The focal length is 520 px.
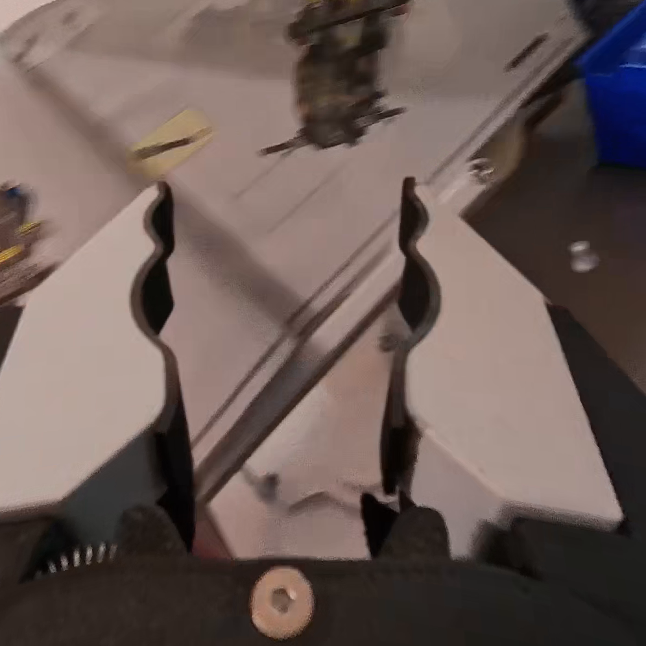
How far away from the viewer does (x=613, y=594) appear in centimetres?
6.1

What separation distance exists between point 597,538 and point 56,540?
0.202 feet

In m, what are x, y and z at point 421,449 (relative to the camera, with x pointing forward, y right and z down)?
(0.073, 0.013, 0.015)

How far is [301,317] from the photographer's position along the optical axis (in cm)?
22.4

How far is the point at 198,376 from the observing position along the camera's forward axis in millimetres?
184

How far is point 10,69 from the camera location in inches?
7.62

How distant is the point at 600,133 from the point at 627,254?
12.3 cm

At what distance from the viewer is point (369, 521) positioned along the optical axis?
345mm

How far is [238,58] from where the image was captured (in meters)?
0.238

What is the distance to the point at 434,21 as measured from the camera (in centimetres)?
27.3

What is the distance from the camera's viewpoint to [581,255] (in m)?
0.423

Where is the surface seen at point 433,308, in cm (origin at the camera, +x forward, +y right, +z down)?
(9.3, 1.9, -0.4)

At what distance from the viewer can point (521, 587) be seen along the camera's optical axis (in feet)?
0.186

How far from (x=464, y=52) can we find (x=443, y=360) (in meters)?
0.256

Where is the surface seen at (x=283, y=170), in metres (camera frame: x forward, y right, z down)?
(0.234, -0.019, -0.073)
